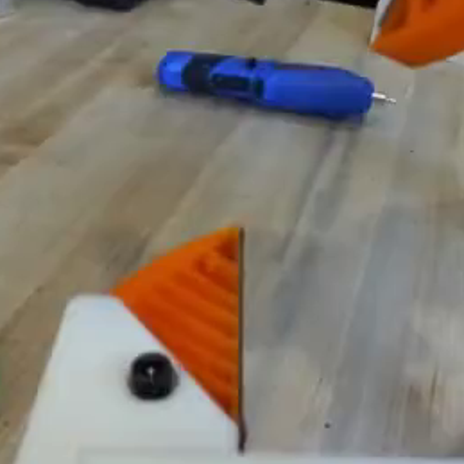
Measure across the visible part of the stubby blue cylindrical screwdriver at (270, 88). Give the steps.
Physical span: about 4.3 cm
Edge pixels: (268, 108), (274, 62)
Span in pixels = sqrt((274 - 268)^2 + (108 - 62)^2) = 46 px
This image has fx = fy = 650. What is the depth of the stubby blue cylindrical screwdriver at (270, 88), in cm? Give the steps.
Distance = focal length * physical span / span in pixels = 650 * 4.3 / 46 = 60.8 cm
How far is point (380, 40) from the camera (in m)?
0.192
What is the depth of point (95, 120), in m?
0.583
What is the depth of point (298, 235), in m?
0.471
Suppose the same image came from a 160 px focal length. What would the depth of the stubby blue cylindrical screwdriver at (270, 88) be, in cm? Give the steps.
Distance = focal length * physical span / span in pixels = 160 * 4.3 / 46 = 15.0 cm
